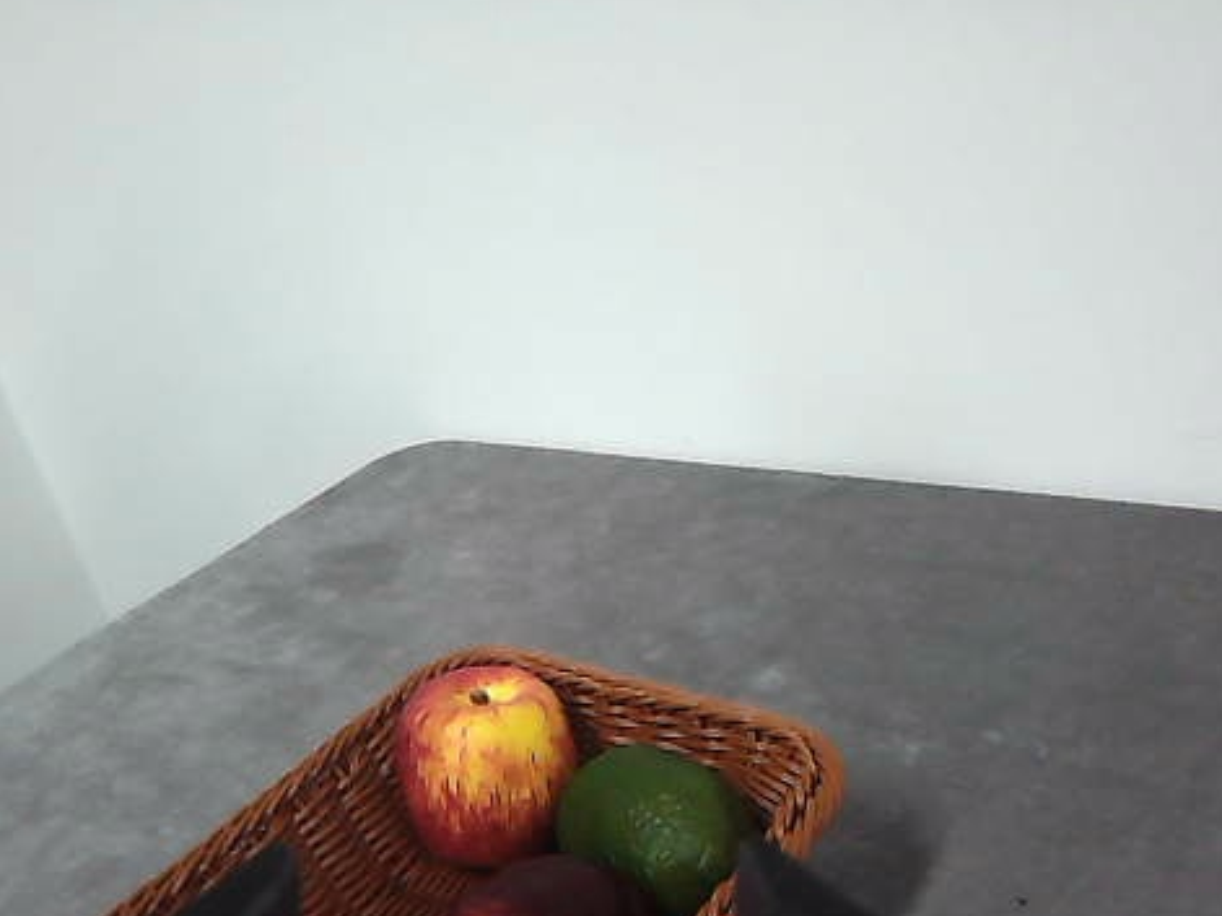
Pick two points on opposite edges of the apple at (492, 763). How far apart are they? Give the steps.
Physical size ~ 6.7 cm
Edges: (400, 787), (573, 743)
Apparent size = sqrt((573 - 400)**2 + (787 - 743)**2) = 179 px
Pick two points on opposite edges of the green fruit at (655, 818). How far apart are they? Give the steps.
Physical size ~ 4.7 cm
Edges: (619, 871), (696, 761)
Apparent size = sqrt((696 - 619)**2 + (871 - 761)**2) = 134 px
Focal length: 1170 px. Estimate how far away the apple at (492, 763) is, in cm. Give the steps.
Depth = focal length * physical size / apparent size = 1170 * 6.7 / 179 = 43.8 cm
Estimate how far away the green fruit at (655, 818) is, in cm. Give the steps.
Depth = focal length * physical size / apparent size = 1170 * 4.7 / 134 = 41.0 cm
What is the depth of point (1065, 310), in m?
0.581
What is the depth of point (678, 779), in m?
0.389
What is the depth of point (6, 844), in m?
0.573
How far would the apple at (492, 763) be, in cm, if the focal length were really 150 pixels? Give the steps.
Depth = focal length * physical size / apparent size = 150 * 6.7 / 179 = 5.6 cm
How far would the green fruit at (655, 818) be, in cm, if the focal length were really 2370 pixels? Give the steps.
Depth = focal length * physical size / apparent size = 2370 * 4.7 / 134 = 83.1 cm
